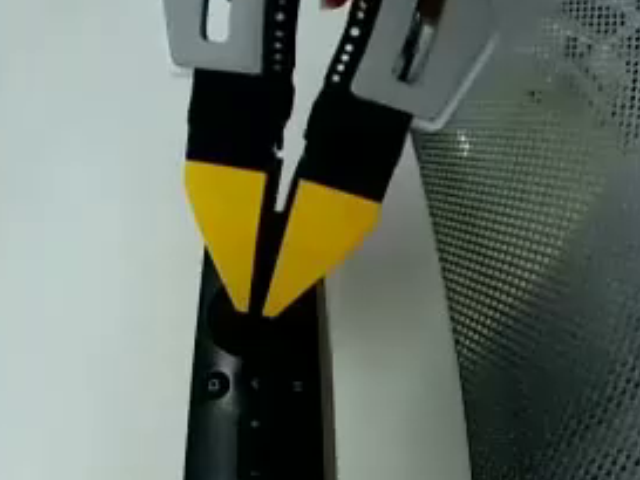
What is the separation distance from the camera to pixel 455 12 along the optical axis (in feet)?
0.33

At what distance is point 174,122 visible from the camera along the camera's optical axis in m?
0.22

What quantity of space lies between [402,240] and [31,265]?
142 mm

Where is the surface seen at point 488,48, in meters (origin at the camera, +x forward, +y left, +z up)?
(0.102, -0.039, 0.044)

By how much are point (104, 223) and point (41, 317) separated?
0.150 feet

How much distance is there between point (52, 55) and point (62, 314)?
191mm

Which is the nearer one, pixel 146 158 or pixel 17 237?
pixel 17 237

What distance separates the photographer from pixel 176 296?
0.16 m

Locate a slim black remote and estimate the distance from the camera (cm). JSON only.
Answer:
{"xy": [244, 429], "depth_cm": 12.2}

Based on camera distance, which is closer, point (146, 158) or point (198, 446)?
point (198, 446)

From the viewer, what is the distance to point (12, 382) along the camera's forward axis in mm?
129

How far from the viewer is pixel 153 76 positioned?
0.807 feet

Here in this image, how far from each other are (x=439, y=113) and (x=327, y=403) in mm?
91

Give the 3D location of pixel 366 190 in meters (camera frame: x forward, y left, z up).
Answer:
(0.117, -0.011, 0.012)

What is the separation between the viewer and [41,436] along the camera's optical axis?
0.396 ft

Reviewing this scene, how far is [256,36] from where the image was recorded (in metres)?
0.10

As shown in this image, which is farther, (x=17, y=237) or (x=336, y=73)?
(x=17, y=237)

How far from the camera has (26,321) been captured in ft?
0.47
